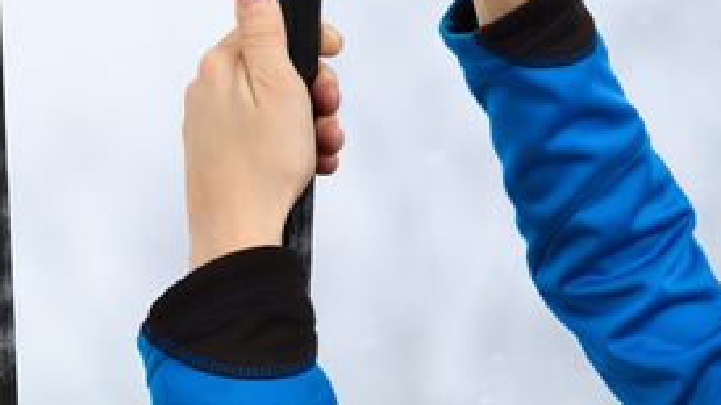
### please estimate depth for the black knit cuff seen at [240, 316]
Round it.
2.0m.

### Given 1m, is the surface at [259, 14] nearer the camera than that? True or false?
False.

### how about the surface at [567, 153], is it farther than 5m from the camera
True or false?
False.

### Distance of the surface at [580, 103] from the lens? Round it.
2.3m.

### Next, the distance between the black knit cuff seen at [240, 316] and the surface at [580, 103]. Round it.
0.4m.

### Say the depth of the surface at [603, 238]. Round it.
2.3m.

### The surface at [567, 153] and the surface at [259, 14]: distance? Round it.
0.3m.

